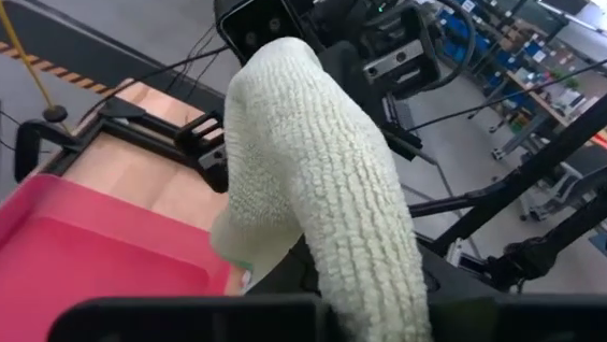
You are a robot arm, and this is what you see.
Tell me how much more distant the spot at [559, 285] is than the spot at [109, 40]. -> 0.600 m
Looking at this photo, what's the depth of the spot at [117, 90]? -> 0.655 m
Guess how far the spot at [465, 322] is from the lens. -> 0.043 m
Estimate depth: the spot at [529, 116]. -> 4.795 m
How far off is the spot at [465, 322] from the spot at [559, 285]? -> 3.633 m
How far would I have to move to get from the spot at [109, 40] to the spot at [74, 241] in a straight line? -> 2.217 m
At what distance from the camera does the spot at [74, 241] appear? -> 0.447 m
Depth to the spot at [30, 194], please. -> 0.418 m
